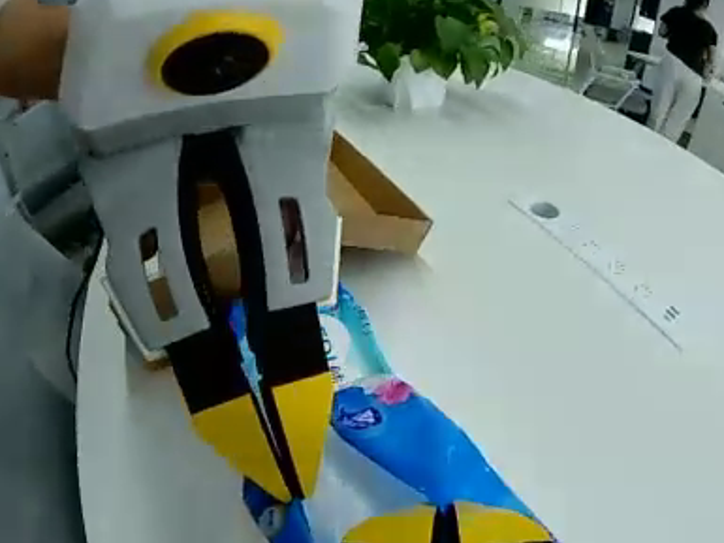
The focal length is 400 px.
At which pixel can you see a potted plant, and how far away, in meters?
(435, 36), 0.636 meters

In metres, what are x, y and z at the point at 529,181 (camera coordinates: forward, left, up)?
(0.531, -0.236, 0.138)

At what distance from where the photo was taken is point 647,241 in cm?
41.3

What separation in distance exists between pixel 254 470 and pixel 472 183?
49.7 cm

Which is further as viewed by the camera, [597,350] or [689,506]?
[597,350]

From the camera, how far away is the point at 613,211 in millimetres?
467

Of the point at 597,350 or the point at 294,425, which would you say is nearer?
the point at 294,425

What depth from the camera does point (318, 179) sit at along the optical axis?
12.2 centimetres

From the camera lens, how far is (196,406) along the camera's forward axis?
0.109 meters

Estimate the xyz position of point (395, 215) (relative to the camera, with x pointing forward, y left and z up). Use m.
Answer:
(0.430, -0.036, 0.062)

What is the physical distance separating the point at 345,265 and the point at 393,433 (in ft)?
0.939

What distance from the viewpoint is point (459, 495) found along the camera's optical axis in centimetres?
11.2

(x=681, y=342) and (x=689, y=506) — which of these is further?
(x=681, y=342)

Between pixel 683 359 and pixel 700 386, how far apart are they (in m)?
0.033

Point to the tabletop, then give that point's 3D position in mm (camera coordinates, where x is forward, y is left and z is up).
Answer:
(689,414), at (235, -275, -116)

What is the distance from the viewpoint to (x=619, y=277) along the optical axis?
0.369 m

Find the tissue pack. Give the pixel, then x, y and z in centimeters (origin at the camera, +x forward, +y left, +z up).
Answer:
(407, 440), at (13.6, -1.5, -6.2)

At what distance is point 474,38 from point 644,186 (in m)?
0.404

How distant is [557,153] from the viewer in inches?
23.96

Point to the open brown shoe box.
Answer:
(378, 209)

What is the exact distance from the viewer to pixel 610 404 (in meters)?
0.259
